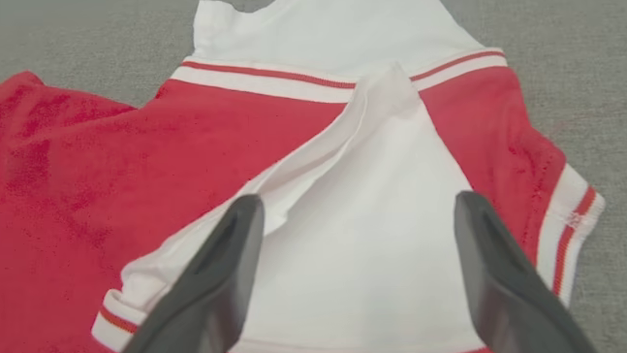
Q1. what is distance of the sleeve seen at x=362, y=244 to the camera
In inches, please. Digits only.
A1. 6.7

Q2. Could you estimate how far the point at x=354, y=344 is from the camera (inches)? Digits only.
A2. 5.9

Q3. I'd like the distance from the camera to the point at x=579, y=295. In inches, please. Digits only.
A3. 5.8

